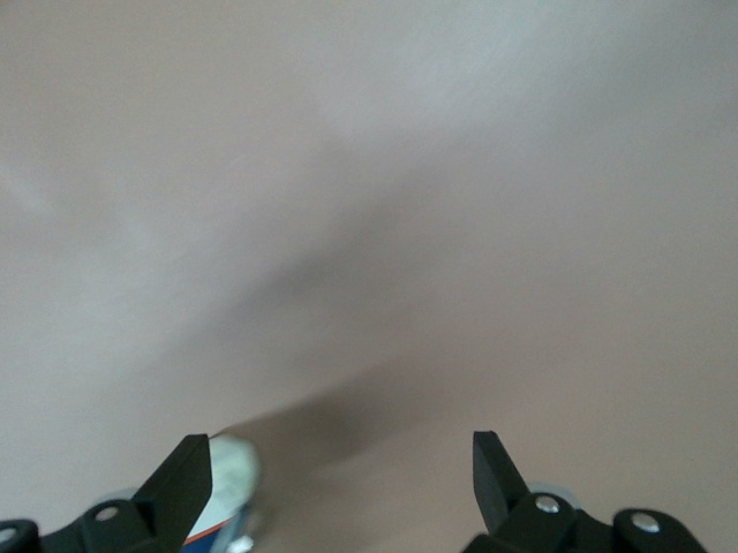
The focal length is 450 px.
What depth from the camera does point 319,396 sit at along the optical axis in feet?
1.513

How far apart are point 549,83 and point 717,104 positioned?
0.131 m

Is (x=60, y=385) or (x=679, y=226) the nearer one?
(x=679, y=226)

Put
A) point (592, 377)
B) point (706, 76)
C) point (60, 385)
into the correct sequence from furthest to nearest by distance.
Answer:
1. point (60, 385)
2. point (592, 377)
3. point (706, 76)

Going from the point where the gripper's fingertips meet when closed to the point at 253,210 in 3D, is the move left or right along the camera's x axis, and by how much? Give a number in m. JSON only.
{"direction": "left", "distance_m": 0.096}

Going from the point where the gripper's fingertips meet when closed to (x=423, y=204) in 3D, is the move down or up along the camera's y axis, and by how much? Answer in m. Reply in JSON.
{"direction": "up", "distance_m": 0.124}

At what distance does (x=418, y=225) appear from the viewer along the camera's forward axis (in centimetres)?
39.5

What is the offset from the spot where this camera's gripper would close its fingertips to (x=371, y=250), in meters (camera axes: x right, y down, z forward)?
(0.011, -0.085, 0.242)

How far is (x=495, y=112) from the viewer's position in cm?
36.1

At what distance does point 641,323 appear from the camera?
0.408 m

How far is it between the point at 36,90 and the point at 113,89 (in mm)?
70

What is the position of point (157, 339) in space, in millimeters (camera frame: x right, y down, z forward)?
(-219, 62, 454)

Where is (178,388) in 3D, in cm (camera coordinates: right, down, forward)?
(-20.6, 11.8, 47.2)

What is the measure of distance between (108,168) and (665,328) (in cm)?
53.0

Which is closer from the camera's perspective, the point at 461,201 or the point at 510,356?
the point at 461,201

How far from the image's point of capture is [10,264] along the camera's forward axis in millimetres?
439

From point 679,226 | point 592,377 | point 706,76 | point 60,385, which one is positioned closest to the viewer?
point 706,76

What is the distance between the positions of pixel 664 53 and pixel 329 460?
1.584ft

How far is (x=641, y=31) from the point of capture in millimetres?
334

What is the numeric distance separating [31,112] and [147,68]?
11.6cm

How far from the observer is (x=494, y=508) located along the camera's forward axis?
12.3 cm

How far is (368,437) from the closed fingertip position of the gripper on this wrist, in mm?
328

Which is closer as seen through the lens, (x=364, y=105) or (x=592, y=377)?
(x=364, y=105)

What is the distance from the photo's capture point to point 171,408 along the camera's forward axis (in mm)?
480

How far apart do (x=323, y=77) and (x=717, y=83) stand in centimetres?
30.7

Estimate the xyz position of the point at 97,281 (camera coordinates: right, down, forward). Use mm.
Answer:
(-271, 3, 438)

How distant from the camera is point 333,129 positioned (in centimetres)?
37.5
